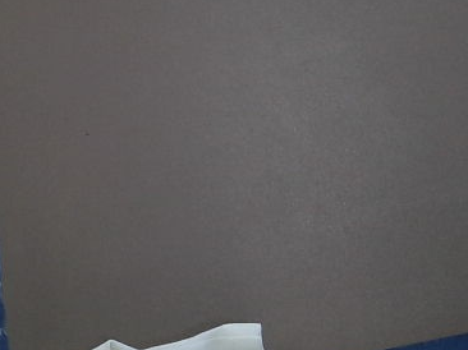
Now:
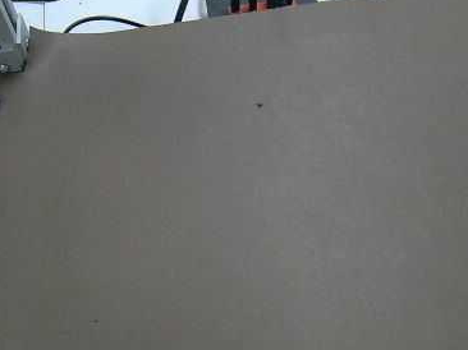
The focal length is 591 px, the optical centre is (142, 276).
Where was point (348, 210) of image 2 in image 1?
[294, 16]
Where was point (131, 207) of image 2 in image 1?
[107, 43]
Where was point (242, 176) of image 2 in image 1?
[200, 5]
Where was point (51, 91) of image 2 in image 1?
out of view
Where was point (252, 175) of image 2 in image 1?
[209, 2]
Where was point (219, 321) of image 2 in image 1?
[194, 117]
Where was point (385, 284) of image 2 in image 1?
[332, 67]
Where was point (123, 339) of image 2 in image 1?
[113, 144]
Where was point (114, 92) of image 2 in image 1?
out of view
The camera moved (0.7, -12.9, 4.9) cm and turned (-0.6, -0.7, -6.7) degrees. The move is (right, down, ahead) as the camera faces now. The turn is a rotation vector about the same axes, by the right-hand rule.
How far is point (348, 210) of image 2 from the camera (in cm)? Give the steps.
Same point in image 1: (294, 16)
Lens distortion: small
Corrected for the turn = (294, 16) rotated by (0.6, 0.7, 6.7) degrees = (332, 28)
Parallax in y = 28 - 210 = -182 px
Pixels from centre = 28 - 276 = -248 px
Depth = (focal length * move down - pixels from centre * move ahead) / parallax = (591 * (-12.9) - (-248) * 4.9) / (-182) = (-7623.9 - (-1215.2)) / (-182) = -6408.7 / (-182) = 35.2 cm
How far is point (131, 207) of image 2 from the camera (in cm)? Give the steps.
Same point in image 1: (107, 43)
Lens distortion: small
Corrected for the turn = (107, 43) rotated by (0.6, 0.7, 6.7) degrees = (142, 34)
Parallax in y = 34 - 207 = -173 px
Pixels from centre = 34 - 276 = -242 px
Depth = (focal length * move down - pixels from centre * move ahead) / parallax = (591 * (-12.9) - (-242) * 4.9) / (-173) = (-7623.9 - (-1185.8)) / (-173) = -6438.1 / (-173) = 37.2 cm
